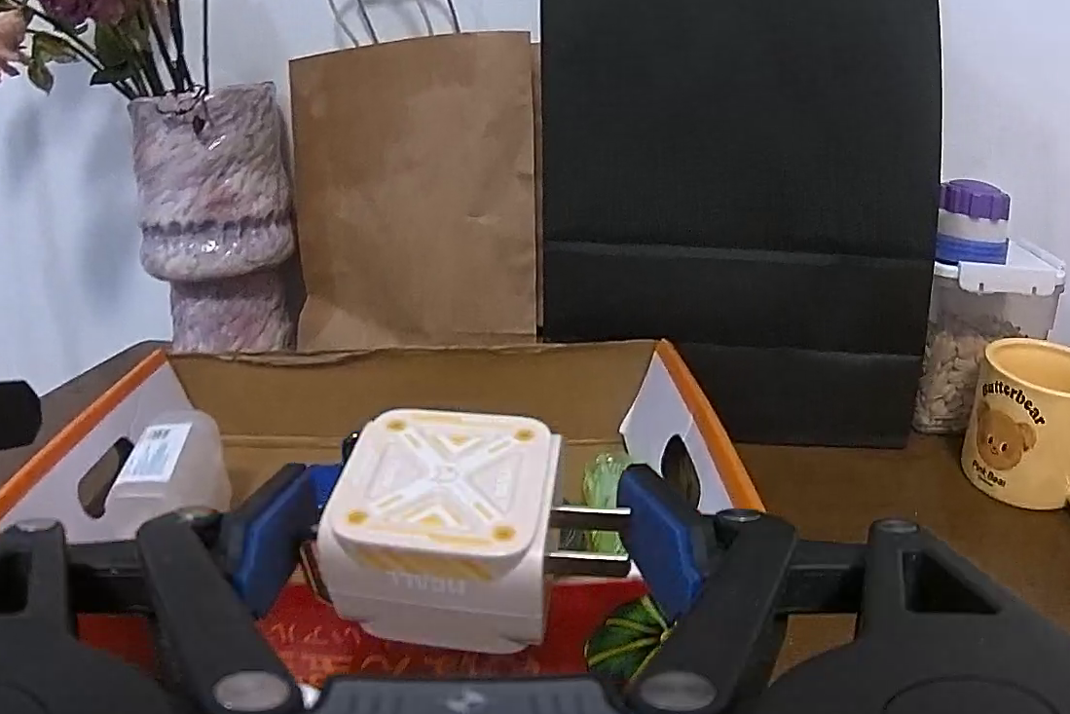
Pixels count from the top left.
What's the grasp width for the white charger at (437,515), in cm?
4 centimeters

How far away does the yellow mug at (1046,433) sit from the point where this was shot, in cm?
31 centimeters

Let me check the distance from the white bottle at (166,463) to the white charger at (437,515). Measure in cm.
25 centimeters

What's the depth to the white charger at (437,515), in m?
0.12 meters

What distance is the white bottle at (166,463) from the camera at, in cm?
32 centimeters

